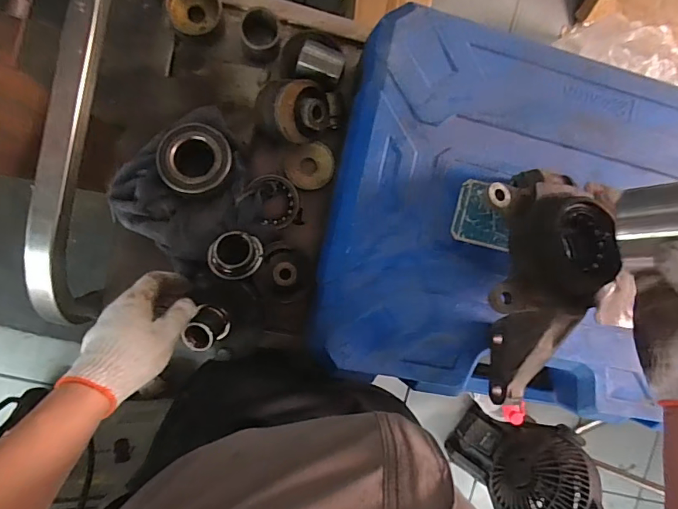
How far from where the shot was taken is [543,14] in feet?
4.77

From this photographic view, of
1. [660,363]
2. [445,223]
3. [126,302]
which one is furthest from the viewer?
[445,223]

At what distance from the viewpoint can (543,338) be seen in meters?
0.42

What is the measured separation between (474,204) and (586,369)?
0.783ft

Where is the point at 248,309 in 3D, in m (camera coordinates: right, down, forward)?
(-0.110, 0.067, 0.544)

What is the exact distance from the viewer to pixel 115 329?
413mm

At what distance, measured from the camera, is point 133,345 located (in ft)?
1.31

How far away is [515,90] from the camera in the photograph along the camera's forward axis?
0.50 m

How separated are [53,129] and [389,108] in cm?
31.7

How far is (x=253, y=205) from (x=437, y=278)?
23.4 centimetres

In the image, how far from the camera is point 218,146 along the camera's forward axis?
506 millimetres

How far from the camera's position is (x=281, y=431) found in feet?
1.16

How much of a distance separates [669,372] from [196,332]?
442mm

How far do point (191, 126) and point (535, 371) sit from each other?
44.9 centimetres

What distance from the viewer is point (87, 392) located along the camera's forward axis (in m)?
0.37

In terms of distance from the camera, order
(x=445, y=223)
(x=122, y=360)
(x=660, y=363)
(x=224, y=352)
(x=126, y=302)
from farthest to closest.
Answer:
(x=224, y=352), (x=445, y=223), (x=126, y=302), (x=122, y=360), (x=660, y=363)

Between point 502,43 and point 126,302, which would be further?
point 502,43

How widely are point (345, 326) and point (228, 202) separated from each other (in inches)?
7.93

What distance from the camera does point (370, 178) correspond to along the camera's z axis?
46.8cm

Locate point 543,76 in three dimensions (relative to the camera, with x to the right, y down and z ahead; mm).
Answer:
(232, -201, 505)

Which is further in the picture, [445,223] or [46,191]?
[445,223]

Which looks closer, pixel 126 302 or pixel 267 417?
pixel 126 302

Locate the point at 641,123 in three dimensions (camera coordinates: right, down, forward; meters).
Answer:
(0.358, -0.155, 0.528)
